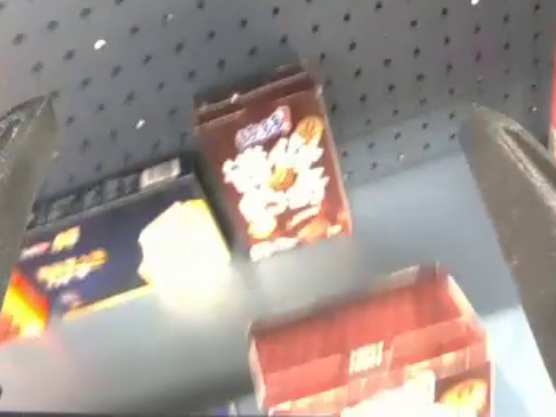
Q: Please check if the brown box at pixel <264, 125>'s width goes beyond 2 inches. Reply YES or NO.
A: YES
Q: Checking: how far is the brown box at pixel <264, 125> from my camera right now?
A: 14.8 inches
